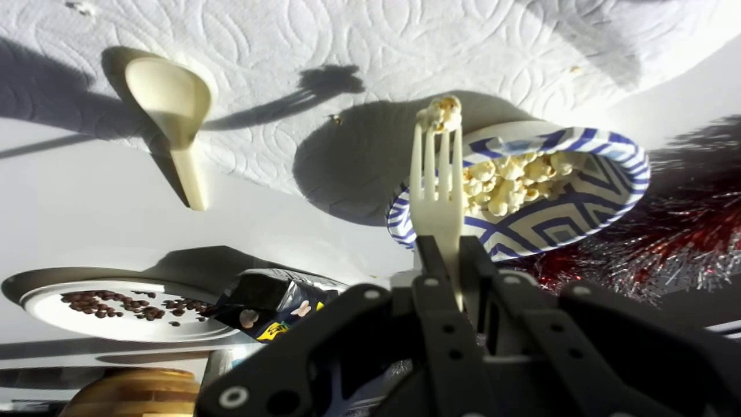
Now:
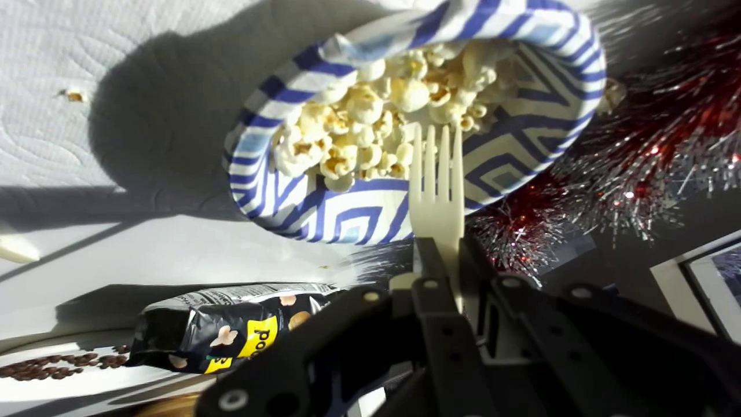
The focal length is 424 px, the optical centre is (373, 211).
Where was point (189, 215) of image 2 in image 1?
[318, 207]
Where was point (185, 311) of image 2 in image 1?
[283, 281]
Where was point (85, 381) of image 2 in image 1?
[117, 326]
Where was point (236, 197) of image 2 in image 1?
[403, 206]
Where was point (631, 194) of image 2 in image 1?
[632, 277]
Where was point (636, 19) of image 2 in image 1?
[668, 165]
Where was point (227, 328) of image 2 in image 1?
[306, 302]
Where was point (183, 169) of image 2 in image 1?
[347, 177]
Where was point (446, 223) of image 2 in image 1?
moved
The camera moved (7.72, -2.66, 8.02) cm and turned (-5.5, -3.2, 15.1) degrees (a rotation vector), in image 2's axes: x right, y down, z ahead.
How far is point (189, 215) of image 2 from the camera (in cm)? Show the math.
In image 1: (318, 207)
Lens distortion: small
With the camera's turn undone = (318, 207) rotated by (5.5, 3.2, -15.1) degrees = (337, 178)
Disparity in x = 337 − 189 = 148 px
Pixels from centre = 337 − 373 = -36 px
Depth = (focal length × move right − pixels from centre × move ahead) ÷ disparity = (424 × 7.72 − (-36) × 8.02) ÷ 148 = (3273.28 − (-288.72)) ÷ 148 = 3562 ÷ 148 = 24.1 cm
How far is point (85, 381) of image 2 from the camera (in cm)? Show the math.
In image 1: (117, 326)
Lens distortion: small
With the camera's turn undone = (117, 326) rotated by (5.5, 3.2, -15.1) degrees = (185, 337)
Disparity in x = 185 − 85 = 100 px
Pixels from centre = 185 − 373 = -188 px
Depth = (focal length × move right − pixels from centre × move ahead) ÷ disparity = (424 × 7.72 − (-188) × 8.02) ÷ 100 = (3273.28 − (-1507.76)) ÷ 100 = 4781.04 ÷ 100 = 47.8 cm
